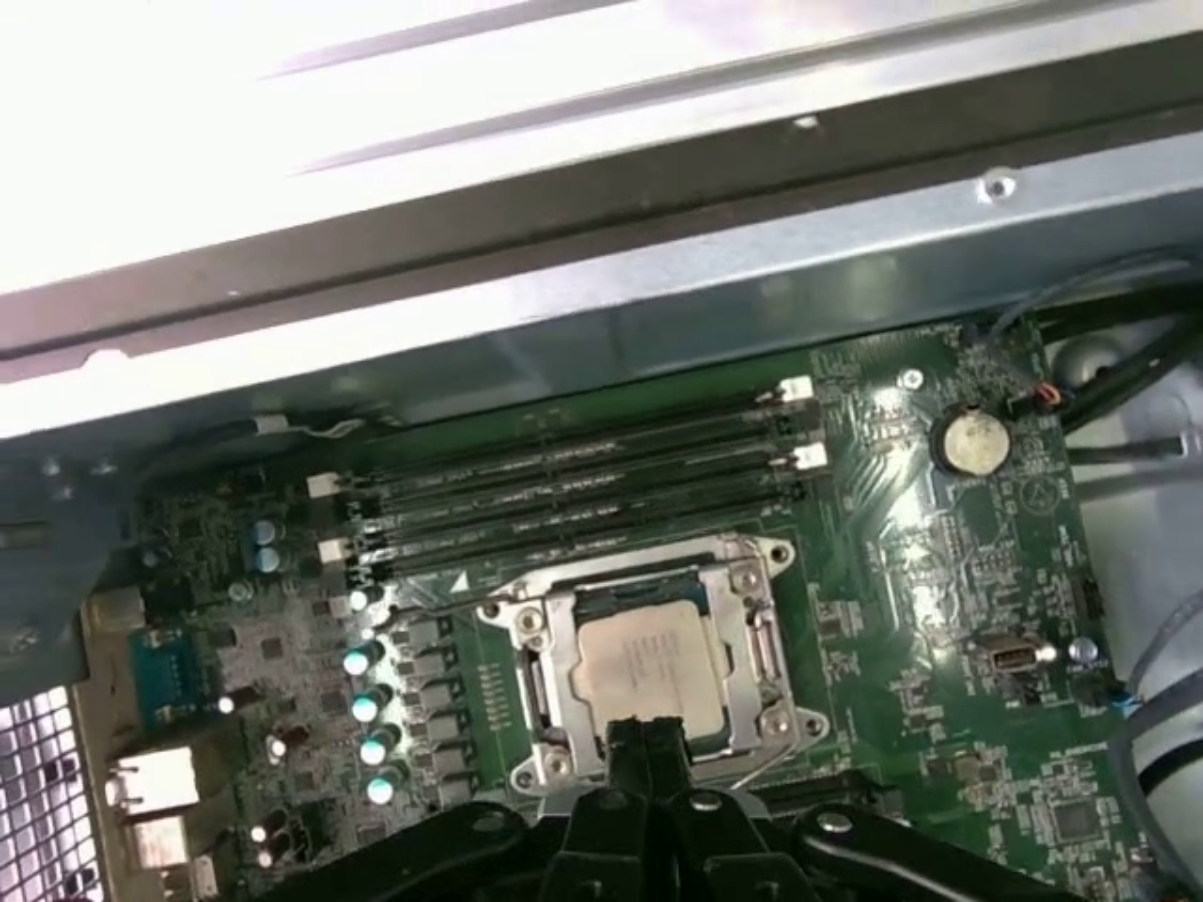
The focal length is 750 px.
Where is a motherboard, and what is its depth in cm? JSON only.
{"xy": [812, 553], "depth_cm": 23.8}
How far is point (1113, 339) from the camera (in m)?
0.25
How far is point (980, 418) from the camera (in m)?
0.23
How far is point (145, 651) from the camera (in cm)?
23.9
